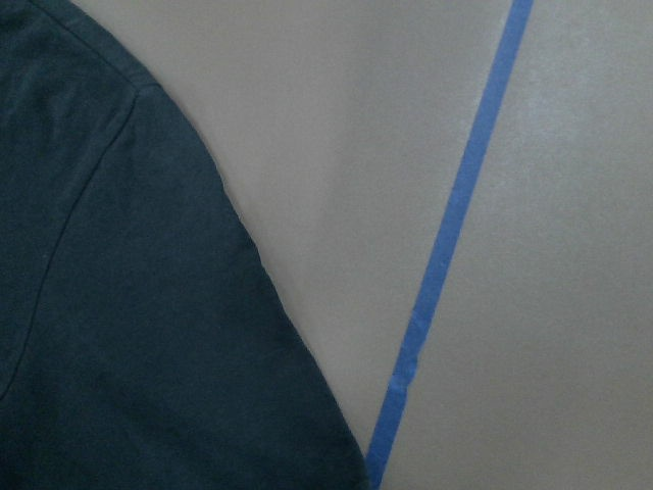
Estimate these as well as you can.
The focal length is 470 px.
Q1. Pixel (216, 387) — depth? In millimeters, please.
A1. approx. 230 millimetres

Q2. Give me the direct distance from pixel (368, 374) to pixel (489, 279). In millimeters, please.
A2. approx. 73 millimetres

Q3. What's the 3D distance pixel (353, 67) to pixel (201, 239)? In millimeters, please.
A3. approx. 122 millimetres

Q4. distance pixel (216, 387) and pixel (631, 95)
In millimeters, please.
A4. approx. 248 millimetres

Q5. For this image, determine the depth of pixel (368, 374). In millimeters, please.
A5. approx. 223 millimetres

